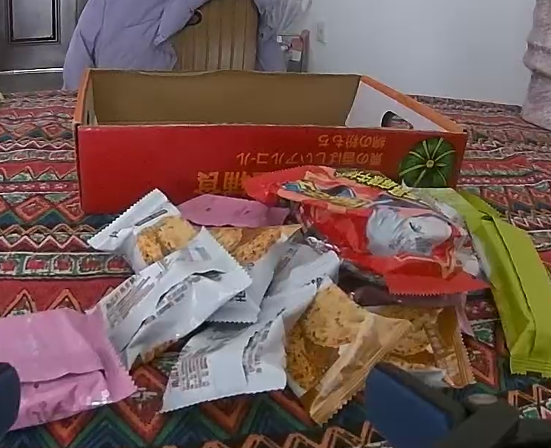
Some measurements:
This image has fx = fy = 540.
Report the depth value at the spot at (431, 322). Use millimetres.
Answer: About 288 millimetres.
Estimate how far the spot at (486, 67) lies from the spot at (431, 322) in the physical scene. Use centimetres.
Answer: About 111.9 centimetres.
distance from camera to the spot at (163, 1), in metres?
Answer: About 1.268 metres.
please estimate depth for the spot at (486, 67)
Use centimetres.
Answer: About 122.4 centimetres.
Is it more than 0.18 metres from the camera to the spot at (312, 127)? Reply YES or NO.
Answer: YES.
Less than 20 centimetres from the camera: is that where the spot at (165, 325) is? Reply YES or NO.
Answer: NO.
